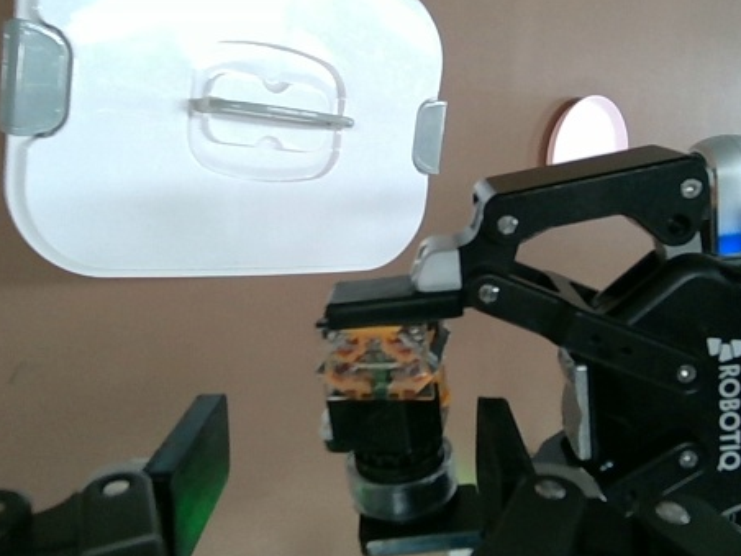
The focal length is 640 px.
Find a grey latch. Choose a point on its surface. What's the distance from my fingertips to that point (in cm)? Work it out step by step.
Where the fingertips would meet: at (350, 447), depth ≈ 16.4 cm
Grey latch: at (36, 53), depth ≈ 36.3 cm
Ahead = object depth − fingertip depth = 36.3 − 16.4 = 19.9 cm
Right of the fingertips ≈ -19.3 cm
Down from the fingertips ≈ -15.1 cm
Straight-line distance = √(ahead² + right² + down²) = √(19.9² + (-19.3)² + (-15.1)²) = 31.6 cm
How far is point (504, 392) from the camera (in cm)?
92.2
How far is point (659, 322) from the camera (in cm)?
17.9
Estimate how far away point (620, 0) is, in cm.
96.0
